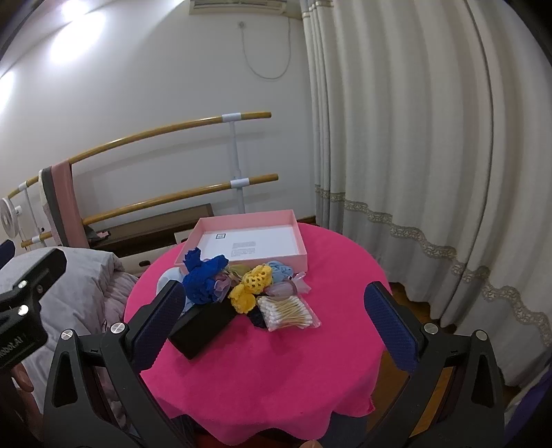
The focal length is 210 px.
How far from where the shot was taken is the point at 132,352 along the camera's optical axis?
0.201ft

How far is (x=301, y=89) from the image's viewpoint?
165.5cm

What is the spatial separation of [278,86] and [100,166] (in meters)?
1.669

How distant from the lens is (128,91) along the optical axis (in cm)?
114.1

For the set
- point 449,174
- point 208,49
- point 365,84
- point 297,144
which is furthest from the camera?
point 297,144

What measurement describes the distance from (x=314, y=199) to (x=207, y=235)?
1624 mm

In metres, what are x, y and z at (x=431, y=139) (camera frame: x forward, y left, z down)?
(0.796, -0.791, -0.413)

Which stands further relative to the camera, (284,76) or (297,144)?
(297,144)

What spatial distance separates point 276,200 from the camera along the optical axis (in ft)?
6.739

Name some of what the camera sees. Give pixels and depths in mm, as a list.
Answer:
- pink bow (290, 286): 393 mm
- black case (204, 327): 288 mm
- open pink box (248, 237): 618 mm
- pink cloth (276, 362): 273 mm

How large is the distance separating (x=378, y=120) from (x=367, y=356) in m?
1.210

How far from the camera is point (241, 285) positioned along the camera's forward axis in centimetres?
36.3

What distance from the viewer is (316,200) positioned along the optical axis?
202.1 cm

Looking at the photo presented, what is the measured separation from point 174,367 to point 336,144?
1.595m

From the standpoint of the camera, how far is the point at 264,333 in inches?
12.85

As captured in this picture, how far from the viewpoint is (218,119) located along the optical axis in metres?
1.301

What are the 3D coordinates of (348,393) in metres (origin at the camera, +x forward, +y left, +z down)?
(0.210, -0.102, 0.239)

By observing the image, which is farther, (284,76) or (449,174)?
(284,76)
